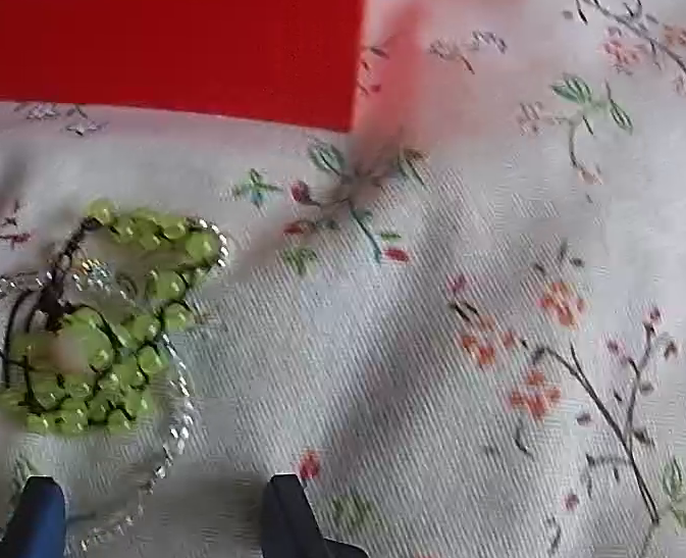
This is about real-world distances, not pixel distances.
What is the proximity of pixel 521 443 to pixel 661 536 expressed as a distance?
40 millimetres

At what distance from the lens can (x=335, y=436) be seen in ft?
0.40

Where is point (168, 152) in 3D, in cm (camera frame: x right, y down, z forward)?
(-4.0, -3.0, 14.2)

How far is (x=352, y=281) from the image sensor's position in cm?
13.1

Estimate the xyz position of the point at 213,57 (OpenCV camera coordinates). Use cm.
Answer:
(-2.6, -4.9, 13.0)

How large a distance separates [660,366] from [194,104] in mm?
124

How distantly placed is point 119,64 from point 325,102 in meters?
0.05

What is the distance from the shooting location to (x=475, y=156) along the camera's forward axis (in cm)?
14.2

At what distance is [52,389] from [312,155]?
3.12 inches

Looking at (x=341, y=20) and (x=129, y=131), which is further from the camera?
(x=129, y=131)

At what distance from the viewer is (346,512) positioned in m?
0.12

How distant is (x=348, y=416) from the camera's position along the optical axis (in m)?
0.12

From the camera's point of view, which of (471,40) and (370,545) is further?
(471,40)

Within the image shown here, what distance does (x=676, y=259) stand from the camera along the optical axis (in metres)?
0.14

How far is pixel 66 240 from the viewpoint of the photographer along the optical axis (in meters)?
0.13

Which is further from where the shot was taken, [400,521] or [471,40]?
[471,40]

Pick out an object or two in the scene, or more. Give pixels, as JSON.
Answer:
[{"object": "green bead bracelet", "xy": [113, 349]}]

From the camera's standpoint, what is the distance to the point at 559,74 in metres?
0.16
